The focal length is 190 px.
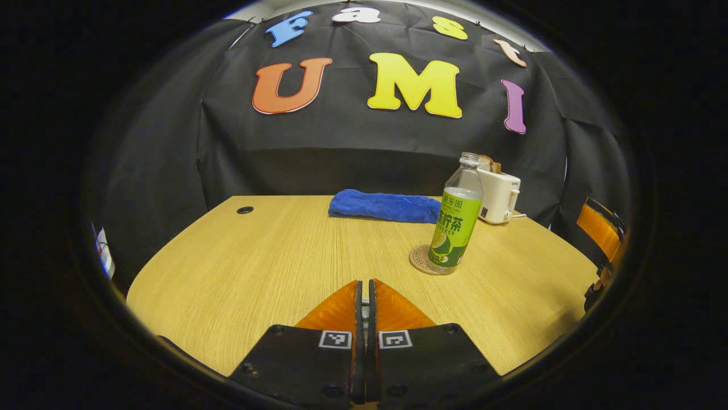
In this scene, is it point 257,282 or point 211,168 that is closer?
point 257,282

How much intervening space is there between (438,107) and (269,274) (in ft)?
2.31

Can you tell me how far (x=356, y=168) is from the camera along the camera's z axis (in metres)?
0.58

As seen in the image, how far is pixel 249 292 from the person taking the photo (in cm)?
19.3

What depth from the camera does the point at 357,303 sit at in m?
0.11

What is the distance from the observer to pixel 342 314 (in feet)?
0.30

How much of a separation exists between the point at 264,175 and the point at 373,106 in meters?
0.47

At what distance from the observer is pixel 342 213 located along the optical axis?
472mm

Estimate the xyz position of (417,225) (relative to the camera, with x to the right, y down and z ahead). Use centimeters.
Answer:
(13.5, 4.5, 43.8)

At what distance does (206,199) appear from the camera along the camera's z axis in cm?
55.5

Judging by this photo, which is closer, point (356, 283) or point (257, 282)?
point (356, 283)

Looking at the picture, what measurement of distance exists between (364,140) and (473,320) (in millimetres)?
583

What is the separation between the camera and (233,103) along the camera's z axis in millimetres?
453

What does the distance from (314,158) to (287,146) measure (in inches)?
4.31

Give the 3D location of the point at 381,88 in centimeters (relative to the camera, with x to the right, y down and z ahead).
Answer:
(6.3, -46.2, 48.5)

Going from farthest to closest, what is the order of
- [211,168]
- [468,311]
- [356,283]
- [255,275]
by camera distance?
1. [211,168]
2. [255,275]
3. [468,311]
4. [356,283]

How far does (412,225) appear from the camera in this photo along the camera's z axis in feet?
1.45
